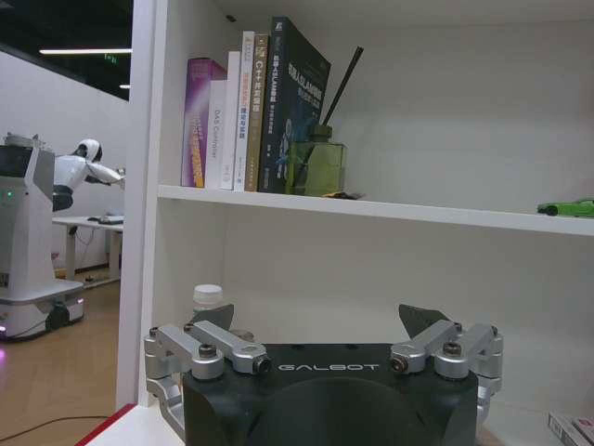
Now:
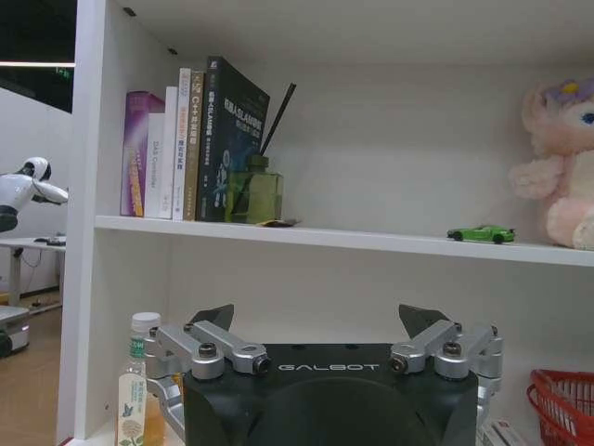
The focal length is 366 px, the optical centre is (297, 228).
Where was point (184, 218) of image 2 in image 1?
[245, 189]
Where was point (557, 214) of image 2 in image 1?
out of view
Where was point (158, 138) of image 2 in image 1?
[219, 107]
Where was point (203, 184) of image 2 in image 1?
[266, 154]
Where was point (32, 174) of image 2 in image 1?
[85, 155]
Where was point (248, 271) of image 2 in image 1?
[304, 248]
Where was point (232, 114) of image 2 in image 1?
[295, 81]
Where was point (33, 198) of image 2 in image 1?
[86, 178]
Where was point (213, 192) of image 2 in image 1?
[275, 163]
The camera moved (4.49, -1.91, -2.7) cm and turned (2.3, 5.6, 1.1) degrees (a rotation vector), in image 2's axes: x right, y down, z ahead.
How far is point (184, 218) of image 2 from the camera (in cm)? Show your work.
Match in image 1: (245, 189)
Lens distortion: small
Without the rotation = (245, 189) rotated by (-2.3, -5.6, -1.1) degrees = (208, 205)
Disparity in x = 208 - 184 = 24 px
Pixels from centre = 208 - 297 = -89 px
Depth = (focal length * move right - pixels from centre * move ahead) / disparity = (366 * 4.49 - (-89) * (-2.7)) / 24 = (1643.34 - 240.3) / 24 = 1403.04 / 24 = 58.5 cm
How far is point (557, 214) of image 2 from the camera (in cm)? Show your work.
Match in image 1: out of view, so can't triangulate
Estimated depth ≈ 50.5 cm
